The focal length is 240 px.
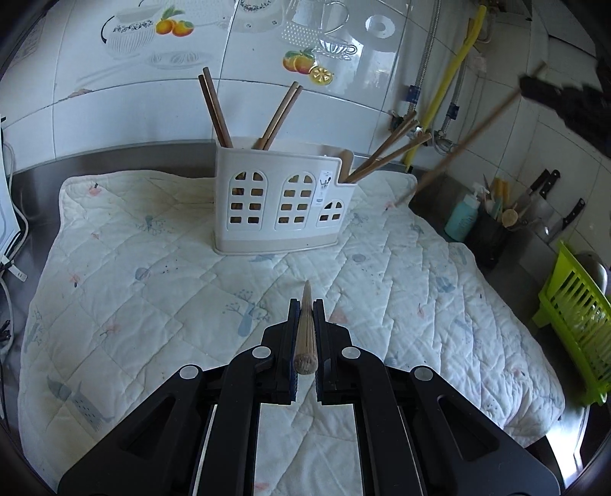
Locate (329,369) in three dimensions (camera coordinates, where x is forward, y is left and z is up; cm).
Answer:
(7.3, -0.7, -4.2)

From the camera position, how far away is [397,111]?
443 mm

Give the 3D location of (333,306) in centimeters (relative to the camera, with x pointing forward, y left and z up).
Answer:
(27.2, -3.0, -7.1)

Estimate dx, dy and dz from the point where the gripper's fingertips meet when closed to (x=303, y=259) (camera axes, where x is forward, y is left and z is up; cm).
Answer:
(19.9, 0.6, 1.7)

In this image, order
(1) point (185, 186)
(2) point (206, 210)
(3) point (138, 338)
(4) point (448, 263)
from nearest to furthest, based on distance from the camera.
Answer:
(3) point (138, 338), (1) point (185, 186), (2) point (206, 210), (4) point (448, 263)

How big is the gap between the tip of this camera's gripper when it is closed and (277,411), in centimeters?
11.1

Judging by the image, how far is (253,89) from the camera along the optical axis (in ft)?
1.055

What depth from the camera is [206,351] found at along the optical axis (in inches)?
7.47

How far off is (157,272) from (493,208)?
0.711 metres

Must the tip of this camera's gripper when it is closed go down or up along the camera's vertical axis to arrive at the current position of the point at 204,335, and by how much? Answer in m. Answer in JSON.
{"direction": "down", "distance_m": 0.051}

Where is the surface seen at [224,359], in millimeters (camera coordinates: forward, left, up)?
(189, 76, -103)

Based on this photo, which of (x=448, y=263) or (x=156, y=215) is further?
(x=448, y=263)

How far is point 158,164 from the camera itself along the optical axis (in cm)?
31.3

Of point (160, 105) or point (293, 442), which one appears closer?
point (293, 442)

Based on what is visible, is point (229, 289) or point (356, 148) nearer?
point (229, 289)

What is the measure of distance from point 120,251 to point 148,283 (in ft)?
0.277

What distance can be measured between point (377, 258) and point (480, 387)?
0.260 m

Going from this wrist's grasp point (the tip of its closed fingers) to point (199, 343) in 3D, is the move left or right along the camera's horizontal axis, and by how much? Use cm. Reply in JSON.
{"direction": "left", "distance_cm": 10.2}

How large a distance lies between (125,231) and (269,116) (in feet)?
1.007

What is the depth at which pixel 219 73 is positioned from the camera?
28.1cm

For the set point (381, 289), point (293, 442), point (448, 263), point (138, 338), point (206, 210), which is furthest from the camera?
point (448, 263)

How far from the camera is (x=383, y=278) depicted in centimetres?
33.5

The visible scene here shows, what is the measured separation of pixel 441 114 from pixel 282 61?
16.12 inches

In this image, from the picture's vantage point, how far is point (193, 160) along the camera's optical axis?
1.114 feet

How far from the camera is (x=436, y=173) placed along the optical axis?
1.926ft

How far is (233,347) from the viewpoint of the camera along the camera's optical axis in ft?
0.660

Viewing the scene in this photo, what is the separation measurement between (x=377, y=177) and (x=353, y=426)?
47.1 centimetres
